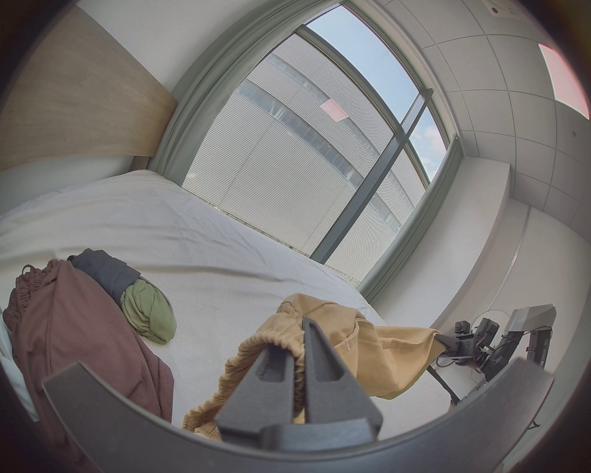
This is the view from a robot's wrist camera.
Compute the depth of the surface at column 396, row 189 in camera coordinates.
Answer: 1.57 meters.
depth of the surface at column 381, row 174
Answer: 1.36 meters.
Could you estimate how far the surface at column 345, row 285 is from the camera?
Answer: 1.35 meters.
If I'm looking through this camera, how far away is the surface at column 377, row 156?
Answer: 1.44 meters.
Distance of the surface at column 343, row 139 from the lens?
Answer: 1.26 meters.
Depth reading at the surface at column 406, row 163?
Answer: 1.51 meters.
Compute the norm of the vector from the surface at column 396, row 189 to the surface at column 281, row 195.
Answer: 1.29 meters.
